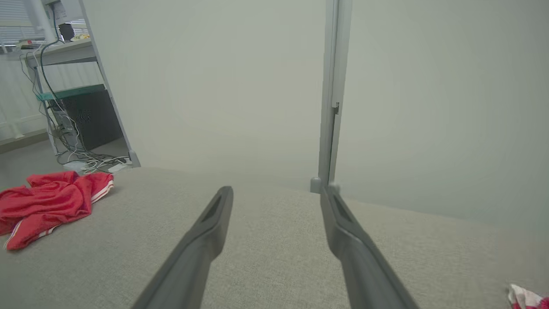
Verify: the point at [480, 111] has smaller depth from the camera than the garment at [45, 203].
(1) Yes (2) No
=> (2)
